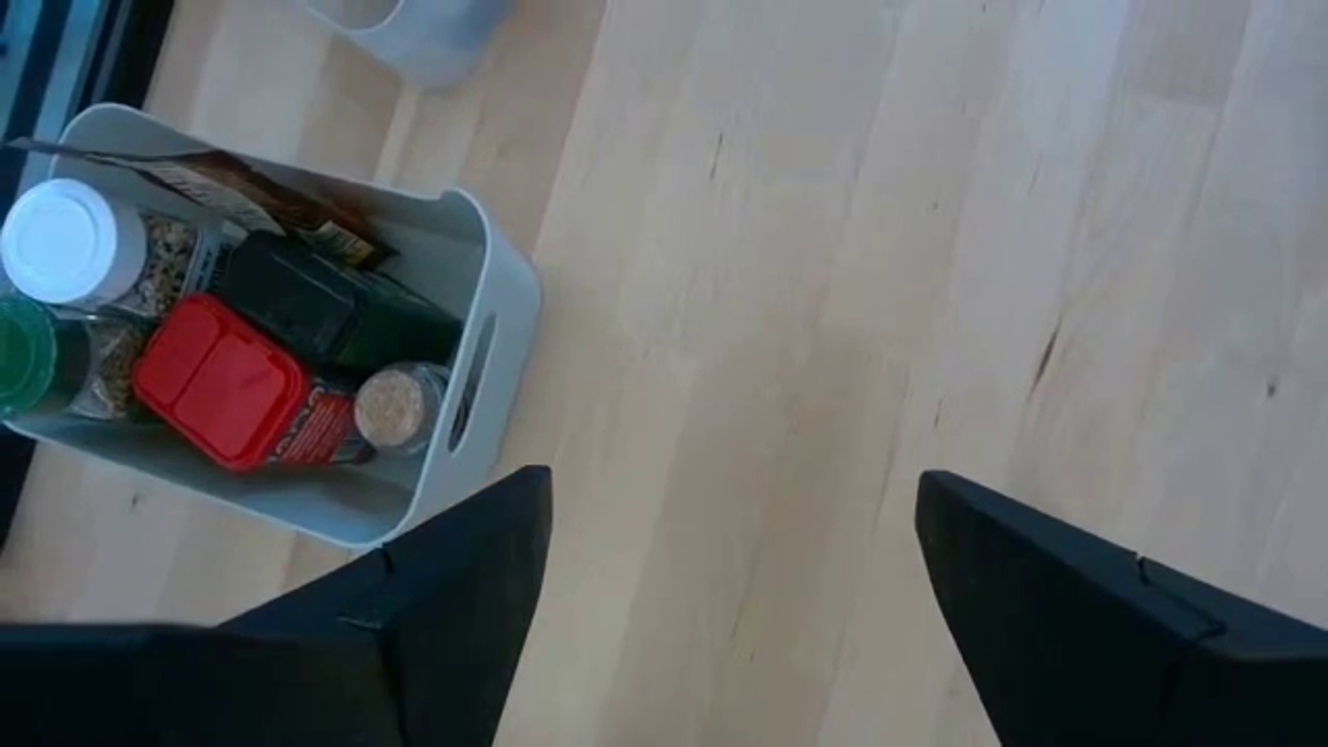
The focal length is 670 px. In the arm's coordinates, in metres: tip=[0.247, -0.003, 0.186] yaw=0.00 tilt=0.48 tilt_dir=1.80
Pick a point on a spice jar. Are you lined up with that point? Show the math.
Spice jar: pixel (98, 252)
Spot straight below the gripper: (746, 475)
Offset right in the image ≈ -0.224 m
Offset up in the image ≈ 0.080 m
Image right, in the arm's axes = (cos(yaw), sin(yaw)) = (cos(0.00), sin(0.00)) = (1.000, 0.000)
Image up, in the arm's axes = (-sin(yaw), cos(yaw)) = (0.000, 1.000)
Move = offset right × image right + offset up × image up = -0.224 × (1.000, 0.000) + 0.080 × (0.000, 1.000) = (-0.224, 0.080) m
Target = tip + move = (0.247, -0.003) + (-0.224, 0.080) = (0.023, 0.077) m
Length of the move = √((-0.224)² + 0.080²) = 0.238 m
Lined up (within 0.02 m)? 0.238 ≥ 0.02, so no
